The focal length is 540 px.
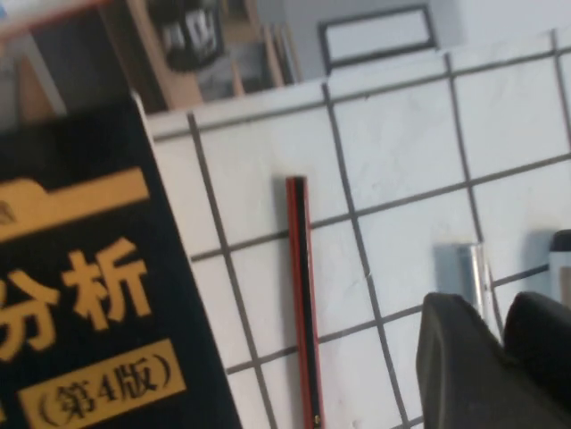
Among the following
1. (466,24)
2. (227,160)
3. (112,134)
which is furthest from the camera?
(466,24)

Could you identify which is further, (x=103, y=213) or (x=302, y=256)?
(x=302, y=256)

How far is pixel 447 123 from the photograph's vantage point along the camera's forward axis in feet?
0.71

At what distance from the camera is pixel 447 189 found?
0.22m

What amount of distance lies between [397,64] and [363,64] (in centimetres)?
1.4

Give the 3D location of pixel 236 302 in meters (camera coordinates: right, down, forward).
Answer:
(-0.018, 0.030, 0.196)

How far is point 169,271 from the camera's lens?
0.517ft

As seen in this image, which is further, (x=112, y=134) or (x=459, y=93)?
(x=459, y=93)

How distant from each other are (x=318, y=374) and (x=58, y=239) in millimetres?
102

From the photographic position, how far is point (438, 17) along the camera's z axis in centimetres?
21.5

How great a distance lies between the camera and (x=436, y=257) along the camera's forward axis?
215 millimetres

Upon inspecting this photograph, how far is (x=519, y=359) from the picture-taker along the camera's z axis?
0.11 m

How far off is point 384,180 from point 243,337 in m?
0.08

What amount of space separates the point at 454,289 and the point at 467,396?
14.8 cm

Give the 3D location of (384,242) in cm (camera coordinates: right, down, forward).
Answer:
(3.8, 0.9, 21.1)

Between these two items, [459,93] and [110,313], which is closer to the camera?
[110,313]

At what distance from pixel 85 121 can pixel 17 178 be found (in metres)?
0.02

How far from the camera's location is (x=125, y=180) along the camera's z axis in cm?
15.3

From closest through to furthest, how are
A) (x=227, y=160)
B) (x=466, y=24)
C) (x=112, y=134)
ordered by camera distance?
(x=112, y=134) → (x=227, y=160) → (x=466, y=24)

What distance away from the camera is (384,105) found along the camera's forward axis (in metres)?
0.21

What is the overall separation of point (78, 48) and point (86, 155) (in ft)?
0.15

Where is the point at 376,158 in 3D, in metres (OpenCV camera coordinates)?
(0.035, -0.024, 0.210)

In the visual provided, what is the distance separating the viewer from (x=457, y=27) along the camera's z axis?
217 millimetres
